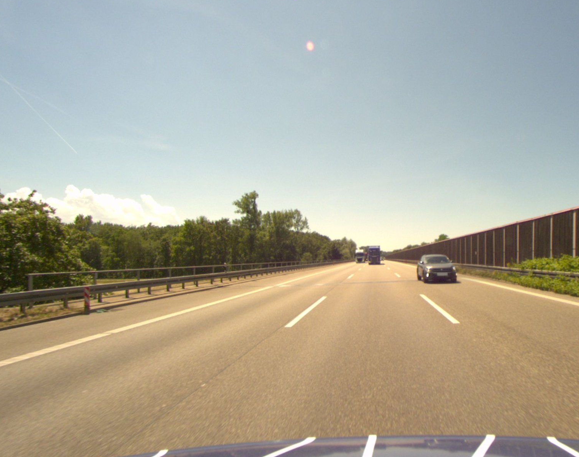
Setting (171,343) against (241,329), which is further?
(241,329)

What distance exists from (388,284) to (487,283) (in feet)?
17.7

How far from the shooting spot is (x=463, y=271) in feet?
87.0

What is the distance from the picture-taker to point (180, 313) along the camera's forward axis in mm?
11797

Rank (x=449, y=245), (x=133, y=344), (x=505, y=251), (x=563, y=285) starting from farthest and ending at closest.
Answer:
(x=449, y=245)
(x=505, y=251)
(x=563, y=285)
(x=133, y=344)

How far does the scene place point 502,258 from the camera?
2098cm

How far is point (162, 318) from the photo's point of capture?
11.2 meters

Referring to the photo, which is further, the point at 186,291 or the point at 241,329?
the point at 186,291

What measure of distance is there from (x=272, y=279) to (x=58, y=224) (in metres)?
14.1

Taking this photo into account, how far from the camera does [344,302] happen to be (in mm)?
12444

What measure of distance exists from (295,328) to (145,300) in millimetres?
9169

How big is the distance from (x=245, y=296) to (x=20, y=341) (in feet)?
26.9

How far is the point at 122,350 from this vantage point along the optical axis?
7415mm

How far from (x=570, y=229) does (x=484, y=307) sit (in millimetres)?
7964

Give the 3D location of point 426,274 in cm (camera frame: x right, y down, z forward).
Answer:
(873, 288, 2063)

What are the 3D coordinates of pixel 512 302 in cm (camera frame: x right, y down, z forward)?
(718, 235, 976)

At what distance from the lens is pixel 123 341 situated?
8285 millimetres

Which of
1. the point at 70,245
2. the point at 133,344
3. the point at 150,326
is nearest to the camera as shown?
the point at 133,344

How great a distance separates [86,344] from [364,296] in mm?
8923

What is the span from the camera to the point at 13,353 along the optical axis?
7.77 metres

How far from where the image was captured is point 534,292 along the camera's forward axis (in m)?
11.8

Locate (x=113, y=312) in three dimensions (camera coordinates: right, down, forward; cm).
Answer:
(-548, 285, 1292)

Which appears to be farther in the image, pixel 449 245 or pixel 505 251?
pixel 449 245
